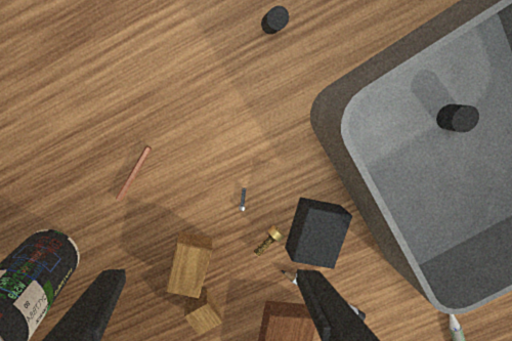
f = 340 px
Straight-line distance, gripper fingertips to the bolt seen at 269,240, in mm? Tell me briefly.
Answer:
Roughly 197 millimeters.
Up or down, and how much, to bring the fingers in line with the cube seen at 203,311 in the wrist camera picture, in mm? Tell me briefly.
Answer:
Around 137 millimeters down, I think.
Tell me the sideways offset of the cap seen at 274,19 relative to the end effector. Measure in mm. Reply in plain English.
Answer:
47 millimeters right to line up with the cap seen at 274,19.
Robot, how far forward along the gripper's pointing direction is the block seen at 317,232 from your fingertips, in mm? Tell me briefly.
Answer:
Around 158 millimeters to go.
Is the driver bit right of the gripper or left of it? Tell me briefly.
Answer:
Left.
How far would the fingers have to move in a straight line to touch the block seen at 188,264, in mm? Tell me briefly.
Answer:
My estimate: 180 millimeters.
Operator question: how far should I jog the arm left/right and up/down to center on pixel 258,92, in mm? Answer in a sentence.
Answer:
You'd go 41 millimeters right and 63 millimeters up.
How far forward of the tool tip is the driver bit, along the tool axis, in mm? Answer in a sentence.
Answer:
The driver bit is 177 millimeters ahead.
